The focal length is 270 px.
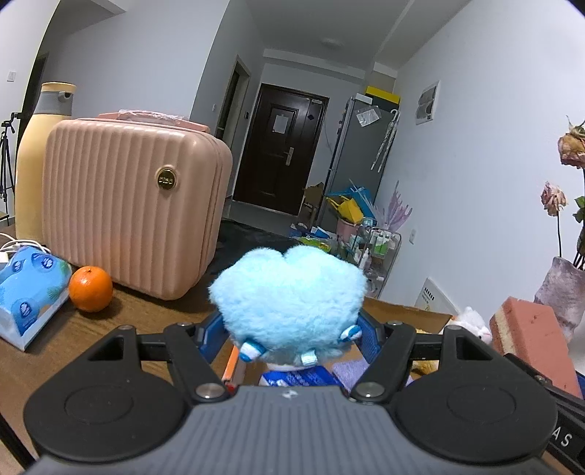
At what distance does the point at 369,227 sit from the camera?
2.070 metres

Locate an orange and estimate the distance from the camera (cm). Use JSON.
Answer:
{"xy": [90, 288], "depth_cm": 26.2}

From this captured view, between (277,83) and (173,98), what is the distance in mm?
2437

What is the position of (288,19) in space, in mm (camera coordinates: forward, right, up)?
(2507, -31, 2736)

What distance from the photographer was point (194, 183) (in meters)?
0.296

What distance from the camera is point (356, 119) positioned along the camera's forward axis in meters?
2.577

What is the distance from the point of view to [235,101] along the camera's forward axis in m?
3.530

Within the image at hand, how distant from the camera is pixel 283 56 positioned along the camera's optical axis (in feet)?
11.961

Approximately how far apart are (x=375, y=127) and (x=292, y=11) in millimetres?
1701

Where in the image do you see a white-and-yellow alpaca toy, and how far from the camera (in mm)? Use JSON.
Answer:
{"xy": [471, 323], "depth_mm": 284}

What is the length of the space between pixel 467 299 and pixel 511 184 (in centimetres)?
51.1

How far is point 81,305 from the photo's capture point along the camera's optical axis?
10.12 inches

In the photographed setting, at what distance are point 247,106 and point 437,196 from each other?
3.469 metres

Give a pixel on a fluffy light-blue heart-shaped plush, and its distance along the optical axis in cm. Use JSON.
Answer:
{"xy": [289, 295], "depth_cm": 12.7}

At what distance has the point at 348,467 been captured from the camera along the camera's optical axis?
3.6 centimetres

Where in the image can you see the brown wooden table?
[55,360]

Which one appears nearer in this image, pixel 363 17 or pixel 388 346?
pixel 388 346

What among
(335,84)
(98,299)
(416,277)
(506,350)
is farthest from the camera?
(335,84)

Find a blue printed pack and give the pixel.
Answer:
(303, 378)

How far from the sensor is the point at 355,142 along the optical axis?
104.49 inches

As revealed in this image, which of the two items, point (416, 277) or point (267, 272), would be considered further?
point (416, 277)

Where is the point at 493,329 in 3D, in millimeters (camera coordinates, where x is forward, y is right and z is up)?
(161, 157, -66)
